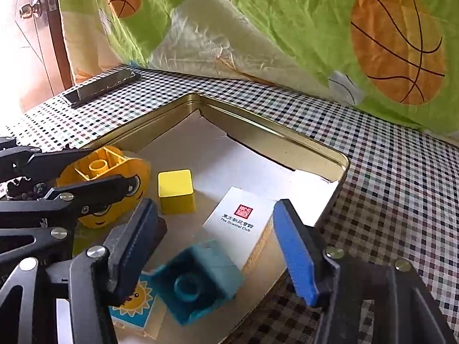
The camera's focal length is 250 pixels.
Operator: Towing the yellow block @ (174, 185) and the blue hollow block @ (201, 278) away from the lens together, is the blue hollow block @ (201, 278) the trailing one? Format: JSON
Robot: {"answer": "yes"}
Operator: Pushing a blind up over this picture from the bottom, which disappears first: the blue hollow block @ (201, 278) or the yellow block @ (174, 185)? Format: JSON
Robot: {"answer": "the blue hollow block"}
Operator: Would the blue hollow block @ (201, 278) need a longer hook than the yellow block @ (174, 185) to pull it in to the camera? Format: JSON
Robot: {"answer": "no"}
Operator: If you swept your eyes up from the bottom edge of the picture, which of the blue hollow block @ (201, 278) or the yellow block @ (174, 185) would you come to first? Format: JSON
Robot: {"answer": "the blue hollow block"}
